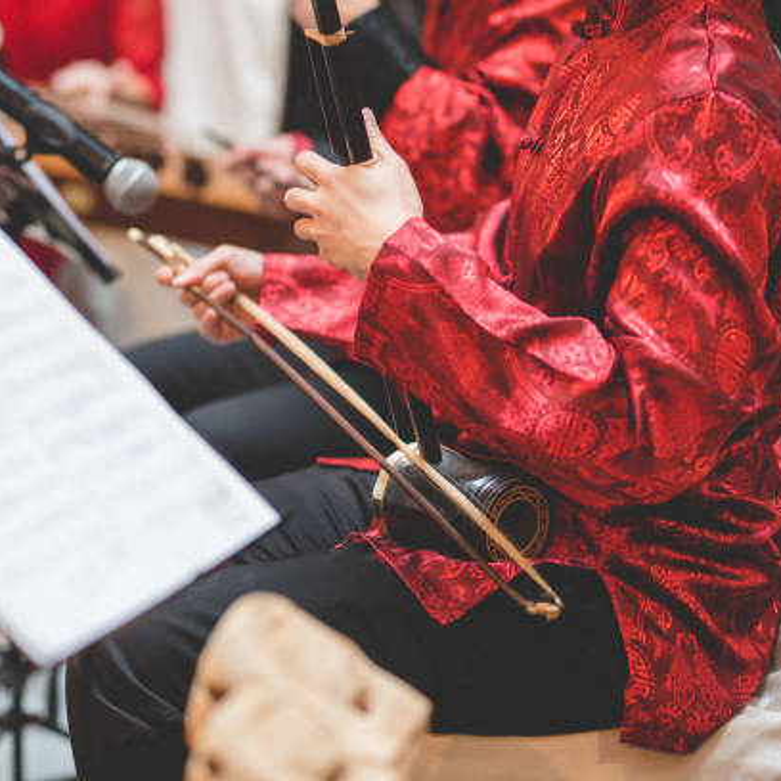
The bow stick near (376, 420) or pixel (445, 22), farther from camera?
Pixel (445, 22)
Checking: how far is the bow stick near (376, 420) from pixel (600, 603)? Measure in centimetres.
Approx. 29.7cm
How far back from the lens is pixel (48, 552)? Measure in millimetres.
Approx. 1269mm
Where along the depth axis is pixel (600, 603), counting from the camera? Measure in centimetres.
Approx. 153.8cm
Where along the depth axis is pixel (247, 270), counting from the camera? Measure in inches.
Approx. 72.5in
